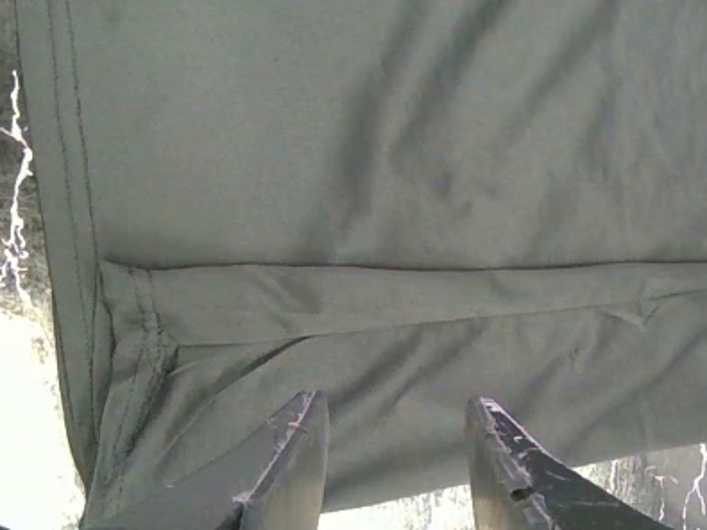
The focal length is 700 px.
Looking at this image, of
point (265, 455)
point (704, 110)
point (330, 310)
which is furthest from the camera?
point (704, 110)

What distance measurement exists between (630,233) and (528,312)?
7.2cm

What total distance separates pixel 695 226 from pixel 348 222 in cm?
19.1

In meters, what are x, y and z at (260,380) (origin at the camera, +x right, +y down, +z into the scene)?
(-0.039, 0.050, 0.298)

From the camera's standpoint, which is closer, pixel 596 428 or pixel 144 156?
pixel 144 156

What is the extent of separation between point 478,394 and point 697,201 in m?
0.16

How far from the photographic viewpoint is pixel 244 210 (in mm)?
300

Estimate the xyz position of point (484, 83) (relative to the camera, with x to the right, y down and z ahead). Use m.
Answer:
(0.061, -0.084, 0.330)

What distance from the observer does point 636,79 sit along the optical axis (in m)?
0.35

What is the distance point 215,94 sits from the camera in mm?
298

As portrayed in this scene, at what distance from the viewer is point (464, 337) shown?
1.062 feet

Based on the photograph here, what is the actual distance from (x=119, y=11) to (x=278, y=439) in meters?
0.23

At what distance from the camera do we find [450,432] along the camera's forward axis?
320 mm

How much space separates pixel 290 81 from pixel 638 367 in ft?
0.72

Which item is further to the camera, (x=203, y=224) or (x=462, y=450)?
(x=462, y=450)

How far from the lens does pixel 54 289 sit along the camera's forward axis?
278mm

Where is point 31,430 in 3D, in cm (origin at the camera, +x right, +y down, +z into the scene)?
(-12.5, 6.5, 27.5)

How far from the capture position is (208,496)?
9.0 centimetres

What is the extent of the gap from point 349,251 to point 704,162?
7.93 inches

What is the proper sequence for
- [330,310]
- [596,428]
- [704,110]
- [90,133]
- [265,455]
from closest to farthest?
[265,455] < [90,133] < [330,310] < [596,428] < [704,110]

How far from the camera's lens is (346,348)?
1.011ft

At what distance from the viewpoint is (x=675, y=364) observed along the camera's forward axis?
1.165ft
